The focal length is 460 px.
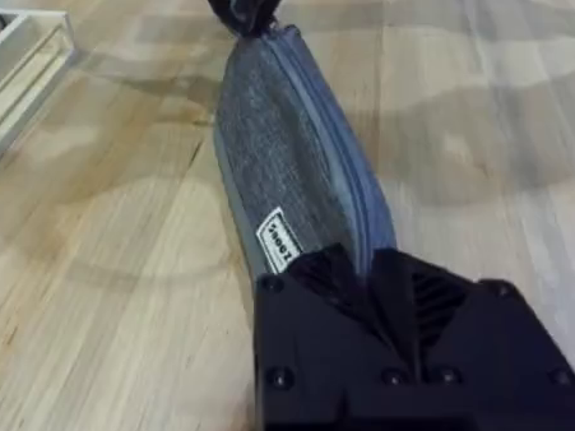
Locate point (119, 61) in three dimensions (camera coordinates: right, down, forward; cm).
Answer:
(-16.2, -14.7, 43.5)

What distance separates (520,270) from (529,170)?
0.316 ft

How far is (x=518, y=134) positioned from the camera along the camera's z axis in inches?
14.84

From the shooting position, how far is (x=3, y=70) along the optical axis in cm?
37.1

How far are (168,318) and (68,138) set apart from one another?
190 millimetres

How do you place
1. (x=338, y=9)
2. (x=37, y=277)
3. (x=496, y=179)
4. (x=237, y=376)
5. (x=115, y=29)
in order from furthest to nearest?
(x=338, y=9) > (x=115, y=29) > (x=496, y=179) > (x=37, y=277) > (x=237, y=376)

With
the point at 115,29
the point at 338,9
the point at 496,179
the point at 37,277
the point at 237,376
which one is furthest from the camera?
the point at 338,9

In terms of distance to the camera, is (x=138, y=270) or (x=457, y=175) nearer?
(x=138, y=270)

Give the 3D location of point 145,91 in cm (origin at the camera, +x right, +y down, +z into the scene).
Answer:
(-12.5, -11.0, 40.2)

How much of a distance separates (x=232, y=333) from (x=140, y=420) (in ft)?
0.20

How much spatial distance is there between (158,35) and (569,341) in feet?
1.43

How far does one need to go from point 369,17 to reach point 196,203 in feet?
1.06

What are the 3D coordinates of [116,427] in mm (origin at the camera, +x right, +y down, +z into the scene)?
(-80, 99, 210)

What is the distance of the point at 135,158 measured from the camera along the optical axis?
1.115ft

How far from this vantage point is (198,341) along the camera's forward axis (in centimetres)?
24.2

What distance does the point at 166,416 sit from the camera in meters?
0.21

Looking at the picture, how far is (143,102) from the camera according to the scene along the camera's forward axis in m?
0.39

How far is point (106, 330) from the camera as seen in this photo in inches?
9.57

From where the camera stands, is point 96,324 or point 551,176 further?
point 551,176

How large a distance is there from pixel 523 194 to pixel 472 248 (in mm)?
67

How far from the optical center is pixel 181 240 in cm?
28.9

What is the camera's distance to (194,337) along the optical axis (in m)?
0.24

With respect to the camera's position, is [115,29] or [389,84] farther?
[115,29]
